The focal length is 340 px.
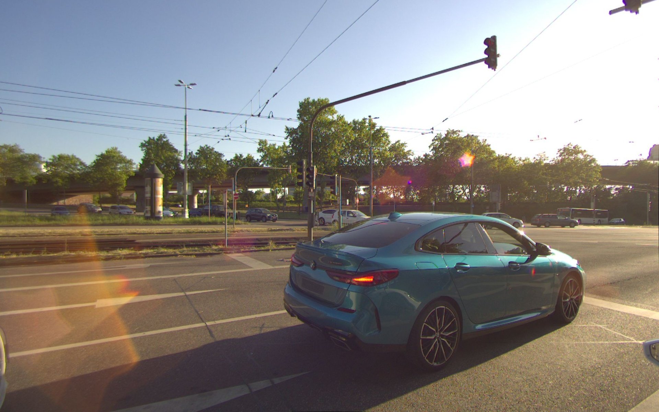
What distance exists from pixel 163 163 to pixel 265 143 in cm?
3078

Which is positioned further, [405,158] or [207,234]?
[405,158]

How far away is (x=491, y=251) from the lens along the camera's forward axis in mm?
3855

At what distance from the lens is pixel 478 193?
6900 centimetres

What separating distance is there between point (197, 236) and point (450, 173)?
61.5 m

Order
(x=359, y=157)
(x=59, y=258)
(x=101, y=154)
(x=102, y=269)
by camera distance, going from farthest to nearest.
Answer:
(x=101, y=154) → (x=359, y=157) → (x=59, y=258) → (x=102, y=269)

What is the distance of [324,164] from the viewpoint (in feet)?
171

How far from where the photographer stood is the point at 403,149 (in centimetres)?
7583

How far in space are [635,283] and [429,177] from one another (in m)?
68.8

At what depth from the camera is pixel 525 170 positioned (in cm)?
7139

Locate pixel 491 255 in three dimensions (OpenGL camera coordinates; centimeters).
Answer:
(179, -51, -379)

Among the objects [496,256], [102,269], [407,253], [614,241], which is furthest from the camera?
[614,241]

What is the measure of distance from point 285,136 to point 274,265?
45525mm

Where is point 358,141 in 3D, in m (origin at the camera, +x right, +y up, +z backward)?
(4.21, 10.32, -54.37)

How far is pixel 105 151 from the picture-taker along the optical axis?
73.7m

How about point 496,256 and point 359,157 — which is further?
point 359,157

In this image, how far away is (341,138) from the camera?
48.2 meters

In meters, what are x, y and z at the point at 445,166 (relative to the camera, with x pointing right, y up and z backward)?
(23.06, 8.16, -68.52)

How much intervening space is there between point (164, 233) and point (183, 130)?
21.3 metres

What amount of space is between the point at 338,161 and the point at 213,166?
33.5m

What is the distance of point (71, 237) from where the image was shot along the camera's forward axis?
622 inches

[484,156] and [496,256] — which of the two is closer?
[496,256]

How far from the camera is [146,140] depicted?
224 feet
